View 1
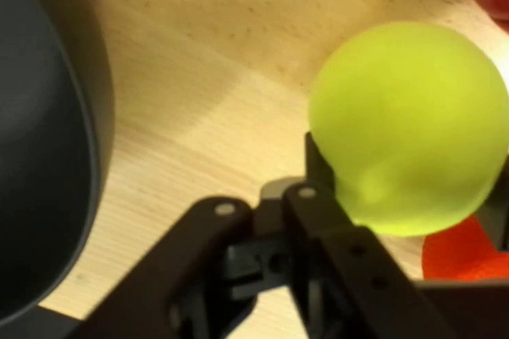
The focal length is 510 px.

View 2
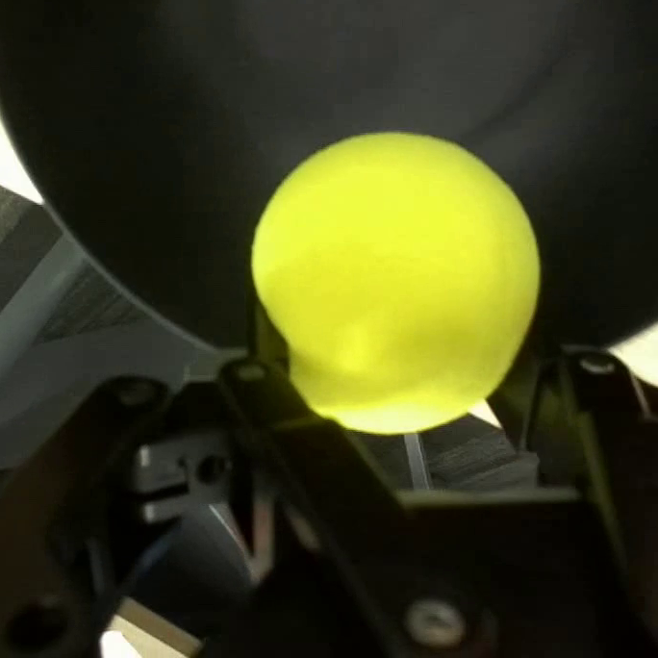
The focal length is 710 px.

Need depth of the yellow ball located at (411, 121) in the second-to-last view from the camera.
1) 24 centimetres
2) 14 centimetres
2)
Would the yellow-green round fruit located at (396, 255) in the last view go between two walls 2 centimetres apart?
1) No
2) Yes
1)
